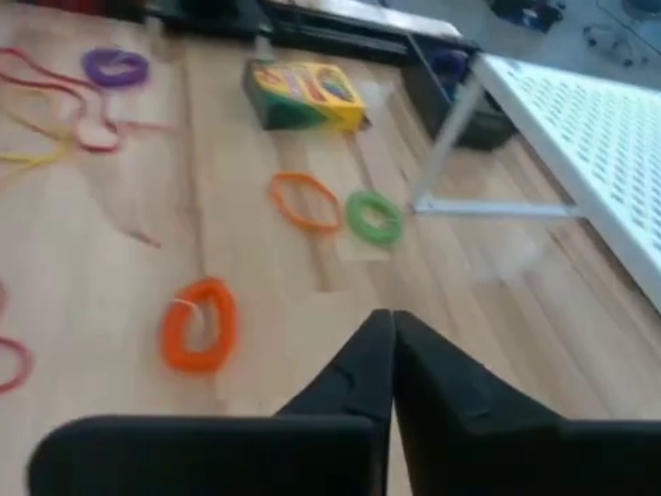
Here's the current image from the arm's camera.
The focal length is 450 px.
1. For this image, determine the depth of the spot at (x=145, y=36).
About 44.5 centimetres.
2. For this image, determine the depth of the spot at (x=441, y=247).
About 36.2 centimetres.
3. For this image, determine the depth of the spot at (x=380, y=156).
About 42.2 centimetres.
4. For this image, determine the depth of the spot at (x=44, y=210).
About 28.5 centimetres.
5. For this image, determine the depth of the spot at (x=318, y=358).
About 26.8 centimetres.
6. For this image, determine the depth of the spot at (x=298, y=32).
About 50.3 centimetres.
